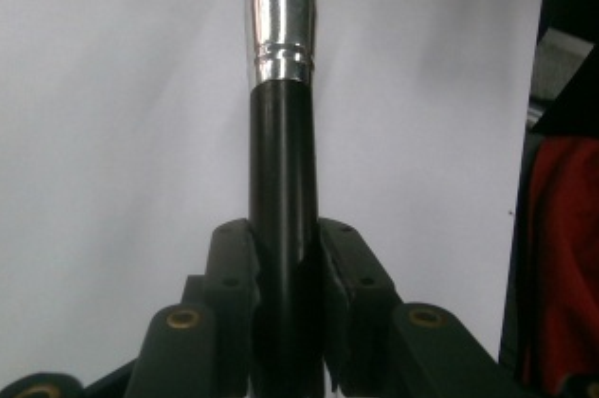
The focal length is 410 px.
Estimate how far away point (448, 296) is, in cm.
16.9
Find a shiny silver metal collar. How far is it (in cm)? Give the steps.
Position in the image: (279, 19)
Endpoints: (249, 44), (313, 44)
Span in pixels = 313 − 249 = 64 px
Actual span ≈ 1.5 cm
Depth = focal length × actual span / span in pixels = 410 × 1.5 / 64 = 9.6 cm
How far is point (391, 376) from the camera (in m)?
0.07
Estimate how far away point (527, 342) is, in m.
0.22
